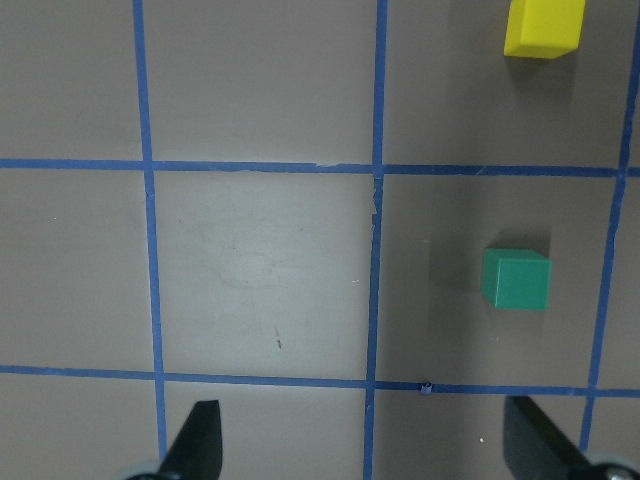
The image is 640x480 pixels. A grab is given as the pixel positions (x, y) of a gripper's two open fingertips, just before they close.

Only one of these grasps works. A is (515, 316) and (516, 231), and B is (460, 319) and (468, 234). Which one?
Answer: A

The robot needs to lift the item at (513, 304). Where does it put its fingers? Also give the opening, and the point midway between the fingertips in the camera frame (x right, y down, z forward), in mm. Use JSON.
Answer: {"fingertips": [[510, 236], [511, 311]], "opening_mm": 78, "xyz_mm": [180, 36, 461]}

